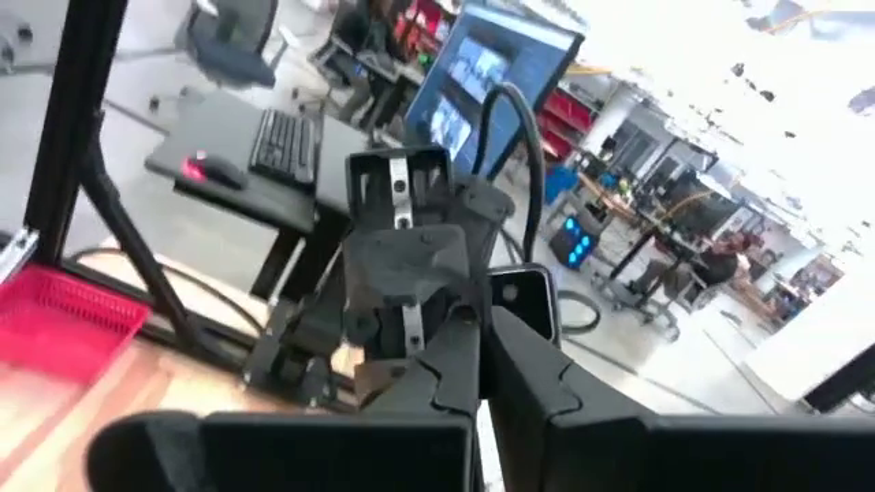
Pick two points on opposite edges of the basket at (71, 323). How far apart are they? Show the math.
Real span: about 12.5 cm
Edges: (50, 373), (81, 280)
Apparent span = sqrt((81 - 50)^2 + (373 - 280)^2) = 98 px
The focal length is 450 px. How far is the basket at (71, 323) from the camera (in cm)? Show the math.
Distance from the camera = focal length * real span / apparent span = 450 * 12.5 / 98 = 57.4 cm
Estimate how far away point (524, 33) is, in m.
0.91
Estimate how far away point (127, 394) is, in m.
0.57
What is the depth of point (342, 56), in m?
4.01
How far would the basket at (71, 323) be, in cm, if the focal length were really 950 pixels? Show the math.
Distance from the camera = focal length * real span / apparent span = 950 * 12.5 / 98 = 121.2 cm
